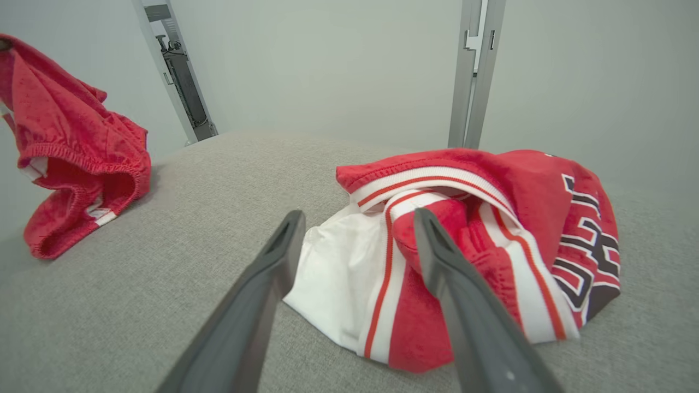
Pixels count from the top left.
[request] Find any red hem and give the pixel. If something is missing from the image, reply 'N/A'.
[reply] [499, 274]
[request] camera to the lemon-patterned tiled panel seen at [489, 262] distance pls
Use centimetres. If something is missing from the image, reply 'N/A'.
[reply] N/A
